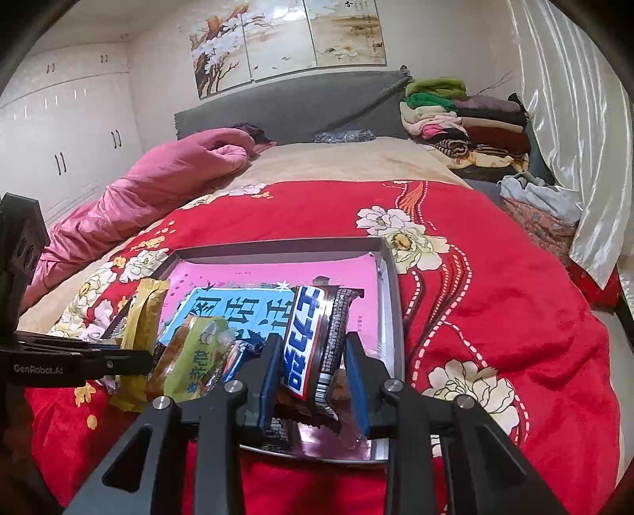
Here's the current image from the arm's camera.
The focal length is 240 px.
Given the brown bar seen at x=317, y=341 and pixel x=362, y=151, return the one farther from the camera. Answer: Pixel x=362, y=151 is farther.
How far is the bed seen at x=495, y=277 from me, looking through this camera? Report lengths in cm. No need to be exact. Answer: 20 cm or so.
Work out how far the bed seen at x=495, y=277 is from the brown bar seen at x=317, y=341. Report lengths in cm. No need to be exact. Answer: About 21 cm, straight-line.
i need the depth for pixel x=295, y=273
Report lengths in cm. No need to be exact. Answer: The camera is 28 cm from pixel x=295, y=273.
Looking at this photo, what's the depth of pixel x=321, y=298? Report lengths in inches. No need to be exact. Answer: 5 in or so.
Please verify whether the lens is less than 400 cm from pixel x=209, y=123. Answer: Yes
